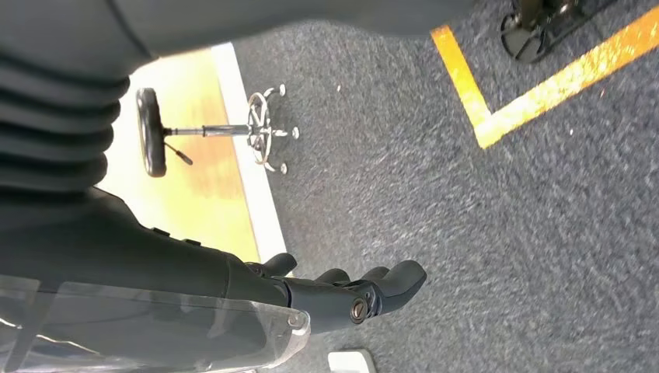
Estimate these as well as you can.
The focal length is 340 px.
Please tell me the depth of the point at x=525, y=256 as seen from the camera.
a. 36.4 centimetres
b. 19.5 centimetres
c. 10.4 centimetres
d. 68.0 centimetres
d
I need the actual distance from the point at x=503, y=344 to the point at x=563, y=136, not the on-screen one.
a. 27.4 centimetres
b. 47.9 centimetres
b
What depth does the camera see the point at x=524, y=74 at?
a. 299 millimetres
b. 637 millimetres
b
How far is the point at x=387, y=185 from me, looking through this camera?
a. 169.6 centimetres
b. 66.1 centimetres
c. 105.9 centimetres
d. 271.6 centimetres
c
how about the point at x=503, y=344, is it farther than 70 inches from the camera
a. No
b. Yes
a
